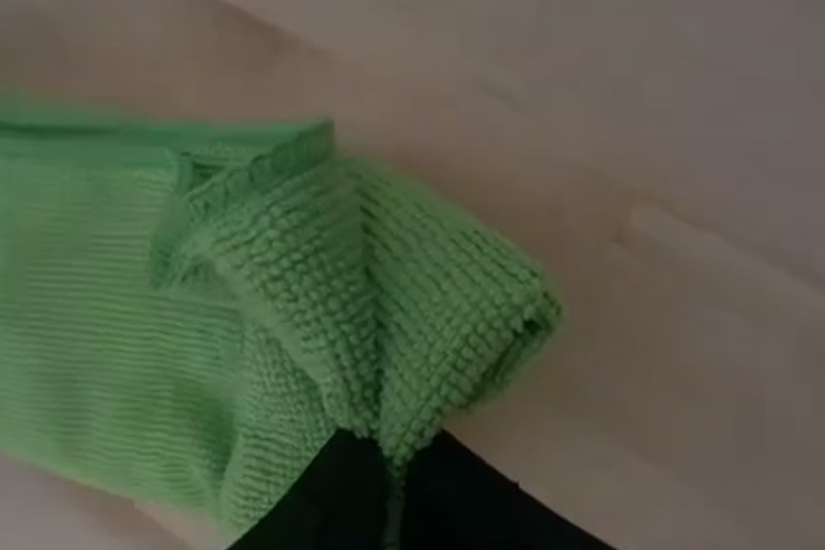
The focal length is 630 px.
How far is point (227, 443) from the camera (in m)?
0.146
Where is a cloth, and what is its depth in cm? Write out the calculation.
Location: (166, 295)
Edge pixels: (117, 491), (237, 128)
Size in the image = sqrt((237 - 117)**2 + (491 - 128)**2) = 382 px
True size ~ 9.7 cm
Depth = focal length * true size / size in the image = 630 * 9.7 / 382 = 16.0 cm
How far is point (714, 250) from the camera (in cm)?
12.9
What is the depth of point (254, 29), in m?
0.157
